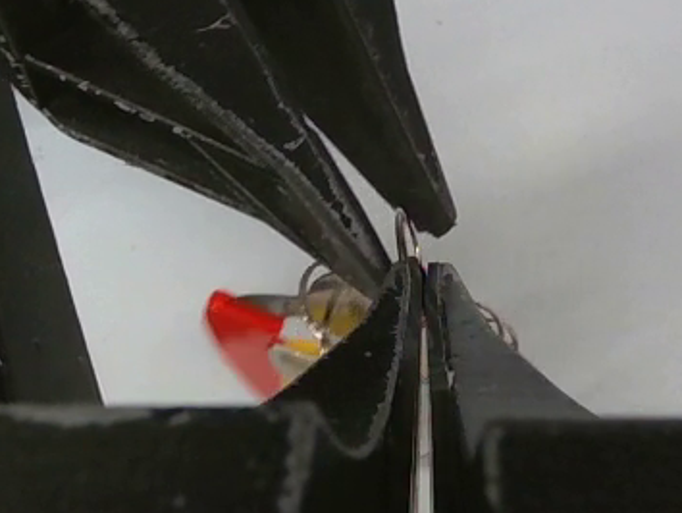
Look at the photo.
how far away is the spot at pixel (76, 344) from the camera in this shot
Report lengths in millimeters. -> 335 millimetres.
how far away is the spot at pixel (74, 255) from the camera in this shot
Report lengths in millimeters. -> 347 millimetres.
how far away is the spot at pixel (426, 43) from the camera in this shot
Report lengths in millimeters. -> 386 millimetres.
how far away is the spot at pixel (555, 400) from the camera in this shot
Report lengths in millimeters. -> 82 millimetres.
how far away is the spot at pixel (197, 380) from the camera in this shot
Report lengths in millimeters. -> 319 millimetres.
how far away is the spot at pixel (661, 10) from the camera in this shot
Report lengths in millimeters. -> 389 millimetres.
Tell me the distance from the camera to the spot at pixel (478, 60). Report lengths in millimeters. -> 380 millimetres.
